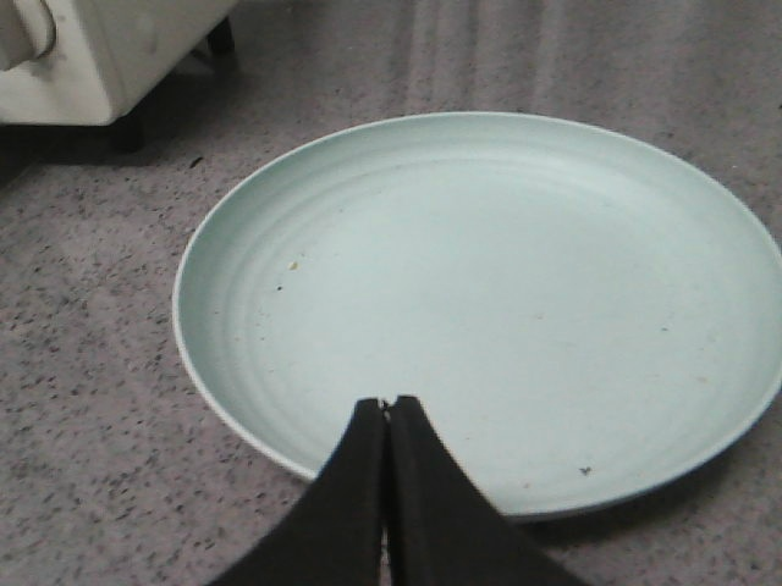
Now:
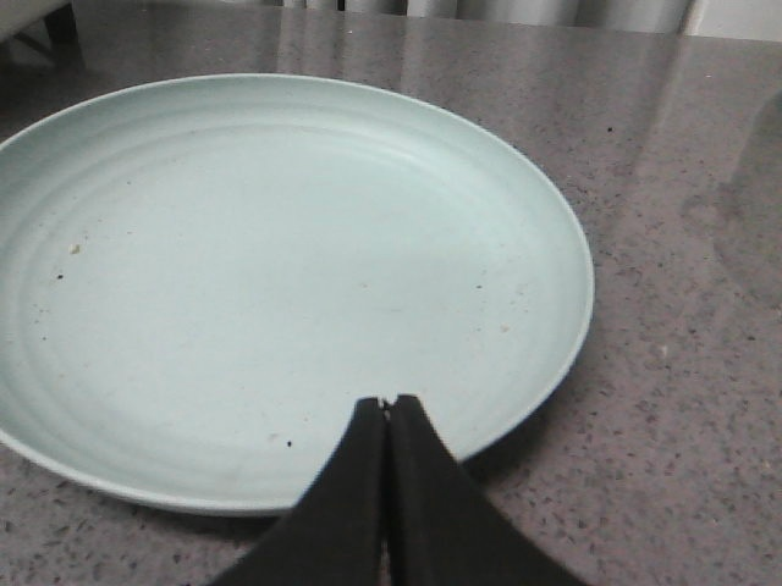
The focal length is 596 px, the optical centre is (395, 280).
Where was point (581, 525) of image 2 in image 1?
[753, 566]
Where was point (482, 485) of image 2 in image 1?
[647, 517]
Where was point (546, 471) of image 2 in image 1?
[718, 509]
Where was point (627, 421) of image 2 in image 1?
out of view
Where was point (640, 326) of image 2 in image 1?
out of view
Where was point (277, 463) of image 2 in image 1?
hidden
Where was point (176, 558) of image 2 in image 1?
hidden
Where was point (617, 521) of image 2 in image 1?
out of view
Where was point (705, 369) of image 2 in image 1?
out of view
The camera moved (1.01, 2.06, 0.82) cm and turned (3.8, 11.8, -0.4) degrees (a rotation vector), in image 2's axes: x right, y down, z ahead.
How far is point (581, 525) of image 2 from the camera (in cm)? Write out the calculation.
Same point in image 1: (753, 566)
Lens distortion: small
With the camera's turn undone = (753, 566) rotated by (-3.8, -11.8, 0.4) degrees = (609, 588)
Shift in y = 588 − 525 = 63 px
Pixels from centre = 588 − 280 = 308 px
Depth = (focal length × move down − pixels from centre × move ahead) ÷ shift = (596 × 2.06 − 308 × 0.82) ÷ 63 = (1227.76 − 252.56) ÷ 63 = 975.2 ÷ 63 = 15.5 cm
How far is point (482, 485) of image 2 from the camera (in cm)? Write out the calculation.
Same point in image 1: (647, 517)
Lens distortion: small
With the camera's turn undone = (647, 517) rotated by (-3.8, -11.8, 0.4) degrees = (515, 549)
Shift in y = 549 − 485 = 64 px
Pixels from centre = 549 − 280 = 269 px
Depth = (focal length × move down − pixels from centre × move ahead) ÷ shift = (596 × 2.06 − 269 × 0.82) ÷ 64 = (1227.76 − 220.58) ÷ 64 = 1007.18 ÷ 64 = 15.7 cm
